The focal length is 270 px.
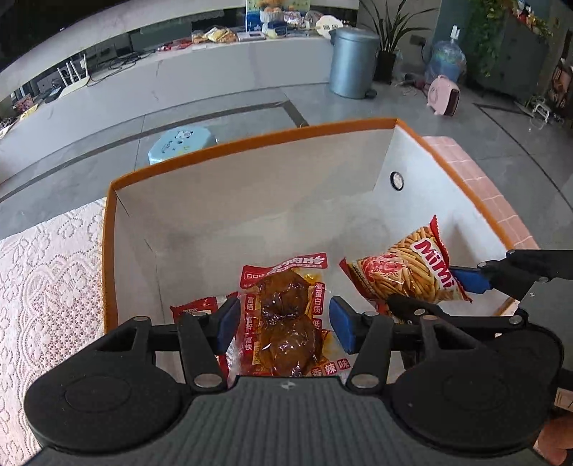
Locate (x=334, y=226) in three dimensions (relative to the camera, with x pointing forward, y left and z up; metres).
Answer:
(0.303, -0.053, 0.015)

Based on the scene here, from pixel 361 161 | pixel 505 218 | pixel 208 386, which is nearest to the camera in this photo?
pixel 208 386

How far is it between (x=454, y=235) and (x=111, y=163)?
129.7cm

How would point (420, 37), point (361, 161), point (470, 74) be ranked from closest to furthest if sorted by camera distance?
point (361, 161)
point (420, 37)
point (470, 74)

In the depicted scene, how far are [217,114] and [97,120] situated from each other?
0.723m

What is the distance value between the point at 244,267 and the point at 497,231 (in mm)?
235

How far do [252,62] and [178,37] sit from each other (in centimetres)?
75.7

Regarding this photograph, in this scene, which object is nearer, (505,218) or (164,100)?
(505,218)

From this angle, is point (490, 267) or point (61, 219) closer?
point (490, 267)

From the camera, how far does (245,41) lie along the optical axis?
3.626 feet

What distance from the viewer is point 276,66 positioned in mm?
1257

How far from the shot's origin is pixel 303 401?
0.179 ft

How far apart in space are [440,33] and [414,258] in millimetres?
2405

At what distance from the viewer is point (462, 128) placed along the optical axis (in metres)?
1.278

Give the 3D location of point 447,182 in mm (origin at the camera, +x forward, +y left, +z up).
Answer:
(218, -152, 54)

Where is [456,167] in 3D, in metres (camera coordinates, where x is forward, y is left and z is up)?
(0.393, -0.298, 0.128)

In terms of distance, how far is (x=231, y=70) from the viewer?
1.203 metres

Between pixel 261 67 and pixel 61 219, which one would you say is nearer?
pixel 61 219

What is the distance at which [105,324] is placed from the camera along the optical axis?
0.121 metres

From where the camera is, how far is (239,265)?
0.890ft

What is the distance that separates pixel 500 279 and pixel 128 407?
0.659ft

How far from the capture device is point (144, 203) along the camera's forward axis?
0.708 ft

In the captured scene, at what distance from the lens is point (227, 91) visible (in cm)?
130.8
